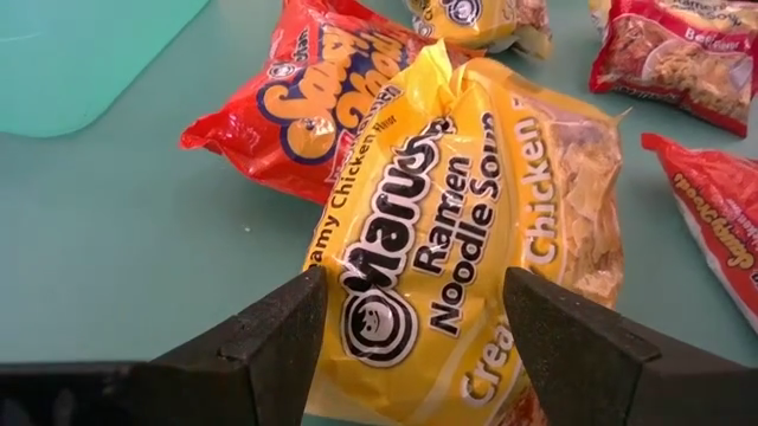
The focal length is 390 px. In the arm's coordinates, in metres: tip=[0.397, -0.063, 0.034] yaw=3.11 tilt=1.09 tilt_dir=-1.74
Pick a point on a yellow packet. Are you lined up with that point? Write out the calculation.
Yellow packet: pixel (475, 237)
Spot straight below the gripper: (417, 283)
Error right in the picture ≈ 0.012 m
Error up in the picture ≈ 0.007 m
Picture right, in the arm's axes = (cos(yaw), sin(yaw)) = (cos(3.11), sin(3.11)) = (-1.000, 0.032)
Picture up, in the arm's axes = (-sin(yaw), cos(yaw)) = (-0.032, -1.000)
Move = error right × picture right + error up × picture up = 0.012 × (-1.000, 0.032) + 0.007 × (-0.032, -1.000) = (-0.012, -0.007) m
Target = tip + move = (0.397, -0.063) + (-0.012, -0.007) = (0.385, -0.070) m
Length of the move = √((-0.012)² + (-0.007)²) = 0.014 m
Lined up (within 0.02 m)? 0.014 < 0.02, so yes
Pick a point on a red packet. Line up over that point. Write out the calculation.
Red packet: pixel (320, 101)
Spot straight below the gripper: (417, 283)
Error right in the picture ≈ -0.036 m
Error up in the picture ≈ 0.071 m
Picture right, in the arm's axes = (cos(yaw), sin(yaw)) = (cos(3.11), sin(3.11)) = (-1.000, 0.032)
Picture up, in the arm's axes = (-sin(yaw), cos(yaw)) = (-0.032, -1.000)
Move = error right × picture right + error up × picture up = -0.036 × (-1.000, 0.032) + 0.071 × (-0.032, -1.000) = (0.034, -0.072) m
Target = tip + move = (0.397, -0.063) + (0.034, -0.072) = (0.431, -0.135) m
Length of the move = √(0.034² + (-0.072)²) = 0.080 m
Lined up before the move (within 0.02 m)? 0.080 ≥ 0.02, so no
